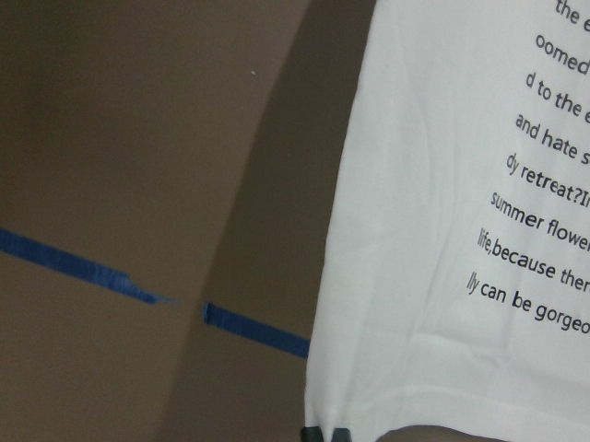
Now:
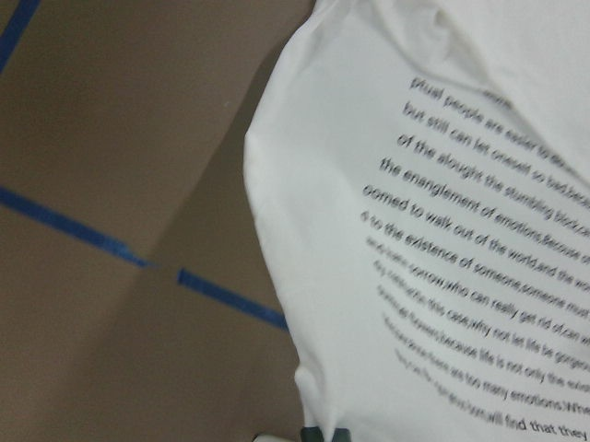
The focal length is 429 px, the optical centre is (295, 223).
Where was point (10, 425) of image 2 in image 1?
out of view
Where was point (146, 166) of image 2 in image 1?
[149, 160]
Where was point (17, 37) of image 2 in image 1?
out of view
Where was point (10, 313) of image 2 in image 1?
out of view
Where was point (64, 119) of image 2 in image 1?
[30, 99]
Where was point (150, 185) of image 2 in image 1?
[157, 188]
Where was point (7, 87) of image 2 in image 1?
out of view
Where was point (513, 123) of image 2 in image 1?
out of view
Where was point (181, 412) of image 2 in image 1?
out of view
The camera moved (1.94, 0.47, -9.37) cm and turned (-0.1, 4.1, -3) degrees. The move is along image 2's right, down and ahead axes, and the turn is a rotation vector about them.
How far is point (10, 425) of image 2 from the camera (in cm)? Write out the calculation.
Same point in image 1: out of view, so can't triangulate
Depth by eye ≈ 27.5 cm
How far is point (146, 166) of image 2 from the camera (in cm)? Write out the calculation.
Same point in image 1: (149, 160)
Lens distortion: small
With the camera's turn undone = (149, 160) rotated by (0.1, -4.1, 3) degrees = (117, 149)
Disparity in x = 117 - 146 = -29 px
Pixels from centre = 117 - 295 = -178 px
Depth = (focal length · move right - pixels from centre · move ahead) / disparity = (429 · 1.94 - (-178) · (-9.37)) / (-29) = (832.26 - 1667.86) / (-29) = -835.6 / (-29) = 28.8 cm
